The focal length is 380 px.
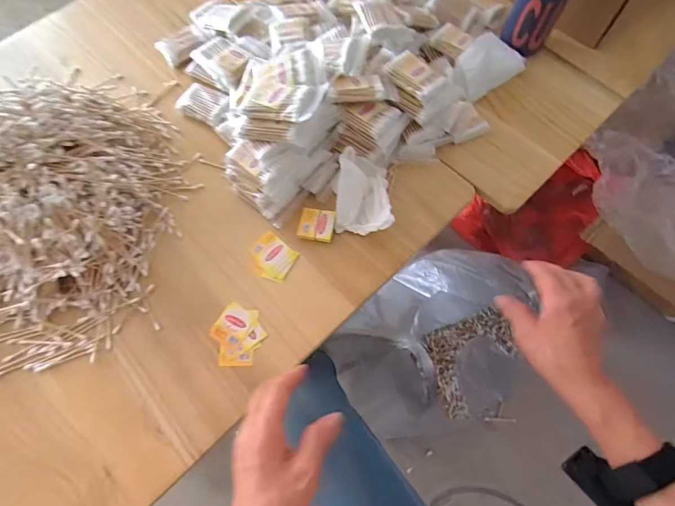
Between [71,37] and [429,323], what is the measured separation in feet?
2.69

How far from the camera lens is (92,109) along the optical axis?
484 millimetres

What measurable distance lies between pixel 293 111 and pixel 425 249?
72.0cm

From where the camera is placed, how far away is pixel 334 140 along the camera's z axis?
51.4 centimetres

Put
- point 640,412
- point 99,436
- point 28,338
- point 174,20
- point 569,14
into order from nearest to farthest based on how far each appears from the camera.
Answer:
point 99,436 < point 28,338 < point 569,14 < point 174,20 < point 640,412

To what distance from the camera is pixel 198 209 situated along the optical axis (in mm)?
519

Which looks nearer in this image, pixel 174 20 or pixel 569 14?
pixel 569 14

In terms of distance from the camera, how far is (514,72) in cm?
56.9

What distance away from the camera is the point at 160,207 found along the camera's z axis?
20.10 inches

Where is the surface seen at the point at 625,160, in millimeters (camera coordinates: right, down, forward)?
(506, -163, 663)

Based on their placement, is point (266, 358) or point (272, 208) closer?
point (266, 358)

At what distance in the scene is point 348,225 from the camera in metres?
0.48

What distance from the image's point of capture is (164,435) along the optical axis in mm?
410

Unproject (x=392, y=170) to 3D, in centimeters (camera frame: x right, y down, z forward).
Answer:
(7.7, -11.4, 52.0)

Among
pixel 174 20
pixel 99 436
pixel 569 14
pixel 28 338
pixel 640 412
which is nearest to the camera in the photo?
pixel 99 436

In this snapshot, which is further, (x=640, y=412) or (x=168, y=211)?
(x=640, y=412)

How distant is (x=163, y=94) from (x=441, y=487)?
3.081 feet

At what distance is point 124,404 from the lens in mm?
423

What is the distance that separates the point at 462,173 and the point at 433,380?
11.04 inches

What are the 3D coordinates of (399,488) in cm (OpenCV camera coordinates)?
(6.3, 24.0, 38.3)

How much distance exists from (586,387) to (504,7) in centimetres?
60.2

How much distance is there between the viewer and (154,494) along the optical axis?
39.2 centimetres

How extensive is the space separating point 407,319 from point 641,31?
1.874ft
